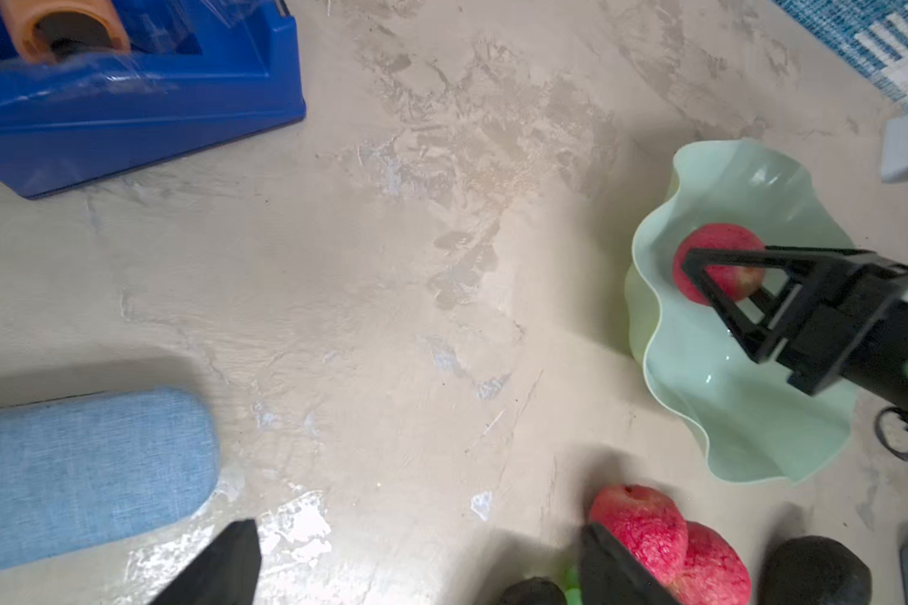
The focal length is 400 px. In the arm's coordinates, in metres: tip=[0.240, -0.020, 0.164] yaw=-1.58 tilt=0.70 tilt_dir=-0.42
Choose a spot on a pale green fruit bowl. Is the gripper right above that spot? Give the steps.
Pale green fruit bowl: at (765, 431)
Spot straight below the gripper: (326, 453)
Error right in the picture: about 0.303 m
Error up in the picture: about 0.006 m
Picture right, in the arm's axes = (cos(yaw), sin(yaw)) = (cos(-1.58), sin(-1.58)) = (-0.009, -1.000)
Picture up, in the arm's axes = (-sin(yaw), cos(yaw)) = (1.000, -0.009)
Move = error right * picture right + error up * picture up = 0.303 * (-0.009, -1.000) + 0.006 * (1.000, -0.009) = (0.003, -0.303) m
New position = tip + move = (0.240, -0.020) + (0.003, -0.303) = (0.243, -0.323) m
Distance to move = sqrt(0.003^2 + (-0.303)^2) = 0.303 m
Lined up (within 0.02 m)? 0.303 >= 0.02, so no
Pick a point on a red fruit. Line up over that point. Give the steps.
Red fruit: at (636, 511)
Spot straight below the gripper: (326, 453)
Error right in the picture: about 0.186 m
Error up in the picture: about -0.037 m
Picture right, in the arm's axes = (cos(yaw), sin(yaw)) = (cos(-1.58), sin(-1.58)) = (-0.009, -1.000)
Picture up, in the arm's axes = (-sin(yaw), cos(yaw)) = (1.000, -0.009)
Move = error right * picture right + error up * picture up = 0.186 * (-0.009, -1.000) + (-0.037) * (1.000, -0.009) = (-0.039, -0.186) m
New position = tip + move = (0.240, -0.020) + (-0.039, -0.186) = (0.201, -0.206) m
Distance to move = sqrt((-0.039)^2 + (-0.186)^2) = 0.190 m
Already lined up (within 0.02 m)? 0.190 >= 0.02, so no
